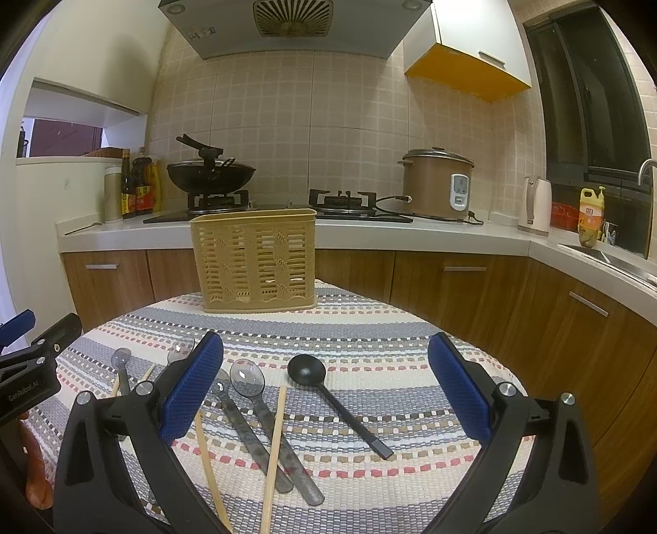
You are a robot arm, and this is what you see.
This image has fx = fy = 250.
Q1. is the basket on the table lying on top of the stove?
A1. no, it's sitting on the cloth-covered table.

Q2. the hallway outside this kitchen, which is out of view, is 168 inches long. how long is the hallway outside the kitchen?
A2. the hallway is 168 inches long.

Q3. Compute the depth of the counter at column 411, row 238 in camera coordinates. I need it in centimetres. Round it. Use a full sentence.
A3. The estimated depth of the counter at column 411, row 238 from the camera is 53 cm.

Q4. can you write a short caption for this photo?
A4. a gripper reaches over a kitchen table with spoons, wooden sticks and a plastic basket on a striped cloth.

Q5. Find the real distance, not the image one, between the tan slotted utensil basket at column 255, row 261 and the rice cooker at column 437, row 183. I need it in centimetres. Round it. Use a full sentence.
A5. In the real scene, the tan slotted utensil basket at column 255, row 261 and the rice cooker at column 437, row 183 are separated by 67 cm, point to point.

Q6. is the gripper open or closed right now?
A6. the gripper is open.

